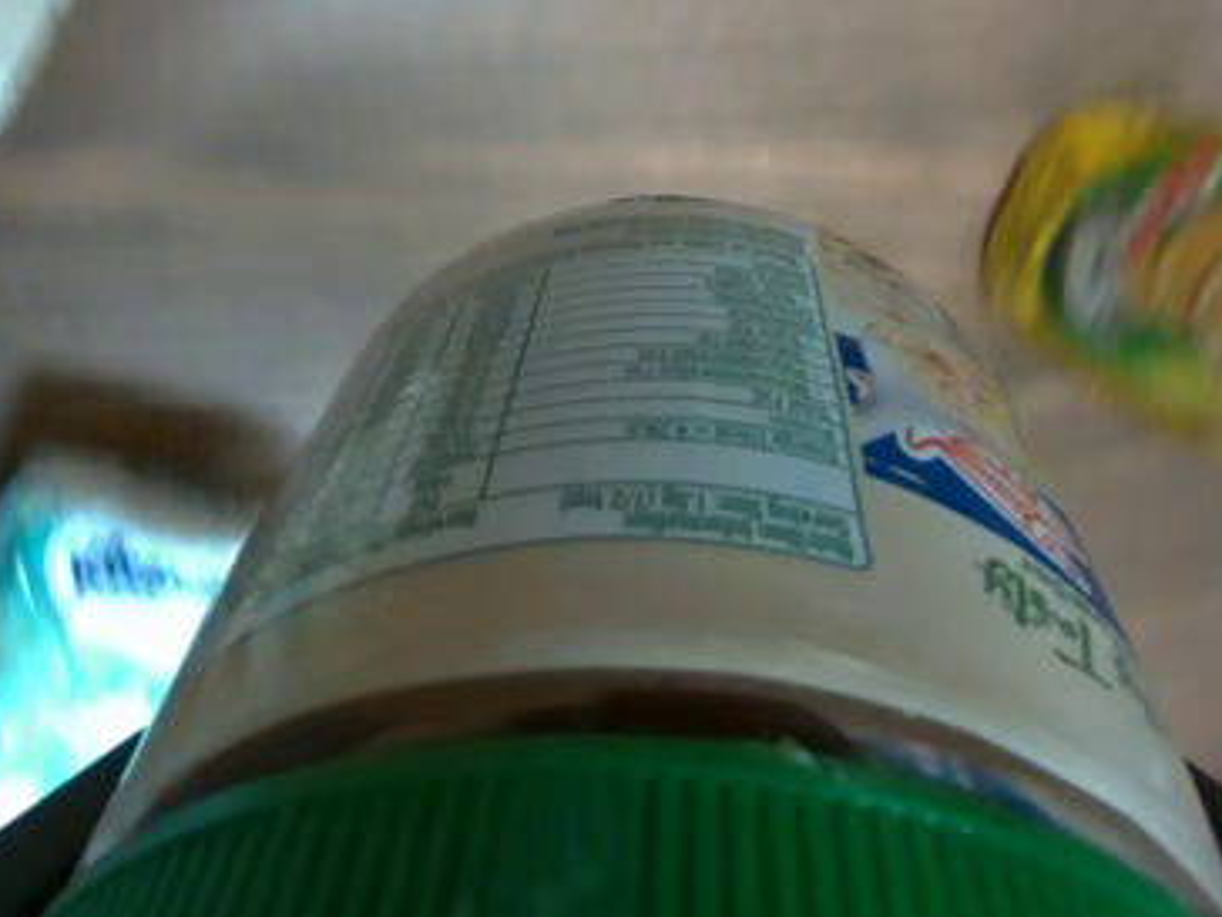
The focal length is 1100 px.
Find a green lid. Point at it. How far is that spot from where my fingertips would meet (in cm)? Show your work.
Where the fingertips would meet: pixel (626, 751), depth ≈ 9.5 cm
Green lid: pixel (585, 851), depth ≈ 4.6 cm
Ahead = object depth - fingertip depth = 4.6 - 9.5 = -4.9 cm
Right of the fingertips ≈ -0.1 cm
Down from the fingertips ≈ -1.3 cm
Total distance = √(ahead² + right² + down²) = √((-4.9)² + (-0.1)² + (-1.3)²) = 5.1 cm
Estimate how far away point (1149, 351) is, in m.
0.22
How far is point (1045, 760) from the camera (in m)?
0.05
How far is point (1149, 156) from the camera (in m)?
0.23
